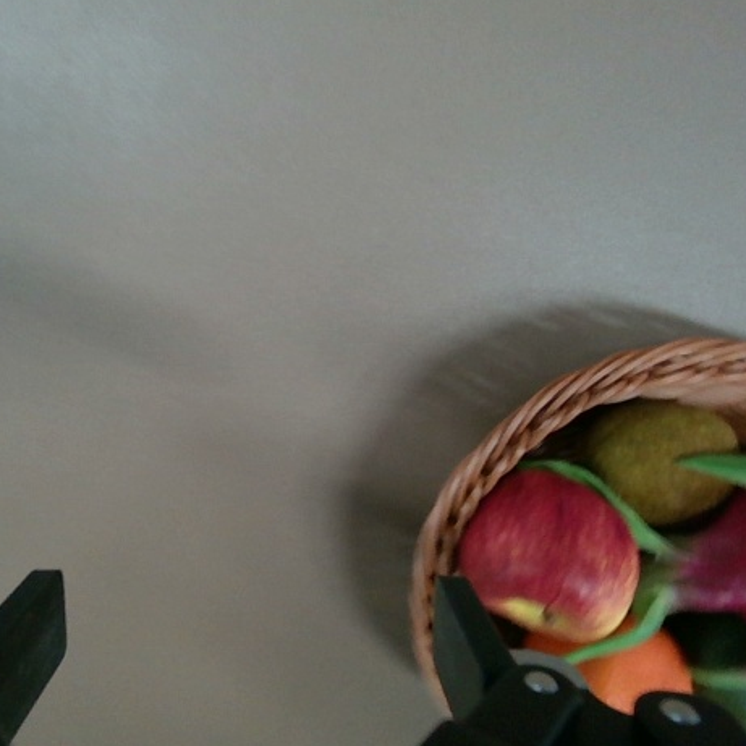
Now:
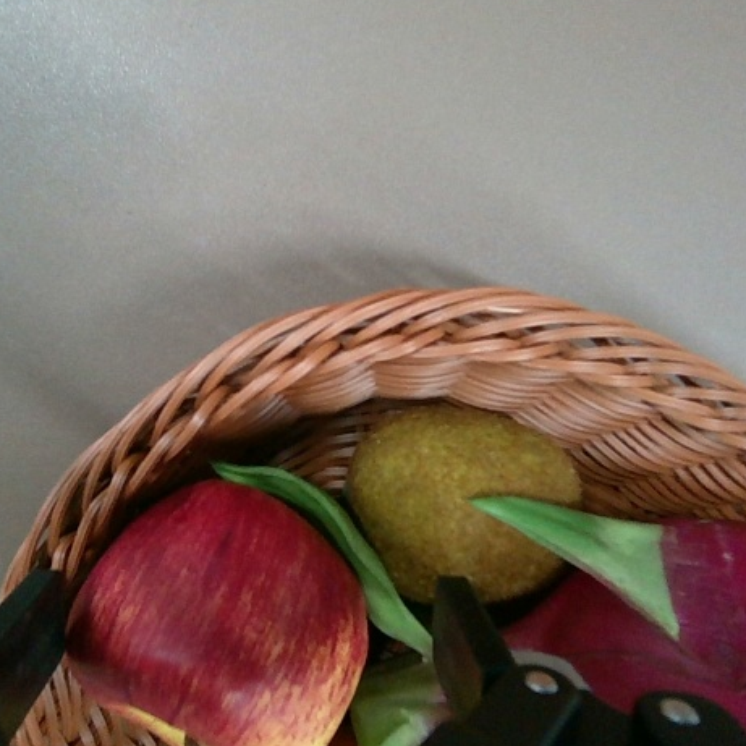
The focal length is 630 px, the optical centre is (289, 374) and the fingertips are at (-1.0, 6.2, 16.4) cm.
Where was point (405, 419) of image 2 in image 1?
[619, 419]
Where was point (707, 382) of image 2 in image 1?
out of view
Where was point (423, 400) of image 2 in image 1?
[622, 402]
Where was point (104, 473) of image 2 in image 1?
[468, 489]
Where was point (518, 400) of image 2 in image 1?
[689, 394]
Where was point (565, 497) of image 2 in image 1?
[730, 447]
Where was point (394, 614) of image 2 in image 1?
[639, 534]
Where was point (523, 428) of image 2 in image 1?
[691, 407]
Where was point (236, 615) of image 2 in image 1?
[579, 547]
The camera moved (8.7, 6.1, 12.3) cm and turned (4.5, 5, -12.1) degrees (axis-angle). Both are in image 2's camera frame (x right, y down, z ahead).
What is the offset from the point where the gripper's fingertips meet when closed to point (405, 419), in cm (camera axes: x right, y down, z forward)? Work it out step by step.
Match in image 1: (619, 419)
Lens distortion: small
Corrected for the turn = (619, 419) rotated by (-4.5, -5, 12.1) degrees = (535, 527)
Disparity in x = 535 − 405 = 130 px
Pixels from centre = 535 − 289 = 246 px
Depth = (focal length × move right − pixels from centre × move ahead) ÷ disparity = (630 × 8.7 − 246 × 12.3) ÷ 130 = (5481 − 3025.8) ÷ 130 = 2455.2 ÷ 130 = 18.9 cm
Right of the camera = (x − centre x) × depth ÷ focal length = (405 − 289) × 18.9 ÷ 630 = 3.5 cm
Down from the camera = (y − centre y) × depth ÷ focal length = (419 − 374) × 18.9 ÷ 630 = 1.3 cm
Offset = (right, down, depth) − fingertips = (3.5, 1.3, 18.9) − (-1.0, 6.2, 16.4) = (4.5, -4.9, 2.5) cm
Between the fingers? no
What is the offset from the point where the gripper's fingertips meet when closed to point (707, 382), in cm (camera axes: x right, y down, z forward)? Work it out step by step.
Match in image 1: out of view, so can't triangulate
Estimated depth ≈ 15.6 cm
Right of the camera = (x − centre x) × depth ÷ focal length = (707 − 289) × 15.6 ÷ 630 = 10.4 cm
Down from the camera = (y − centre y) × depth ÷ focal length = (382 − 374) × 15.6 ÷ 630 = 0.2 cm
Offset = (right, down, depth) − fingertips = (10.4, 0.2, 15.6) − (-1.0, 6.2, 16.4) = (11.4, -6.0, -0.8) cm
Between the fingers? no
